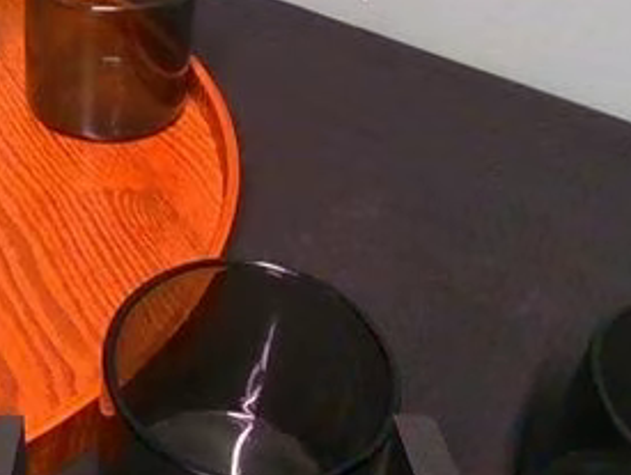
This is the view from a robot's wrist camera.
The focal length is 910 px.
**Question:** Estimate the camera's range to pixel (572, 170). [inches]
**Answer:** It's 15.2 in away.

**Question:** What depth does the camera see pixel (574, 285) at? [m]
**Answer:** That's 0.330 m.

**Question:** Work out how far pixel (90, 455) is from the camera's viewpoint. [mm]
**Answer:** It's about 238 mm away.

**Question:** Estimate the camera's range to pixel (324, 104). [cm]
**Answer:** 39.5 cm or so.

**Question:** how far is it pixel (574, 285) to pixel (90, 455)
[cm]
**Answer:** I'd say 17.9 cm.

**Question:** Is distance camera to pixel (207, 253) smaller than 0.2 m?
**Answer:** No

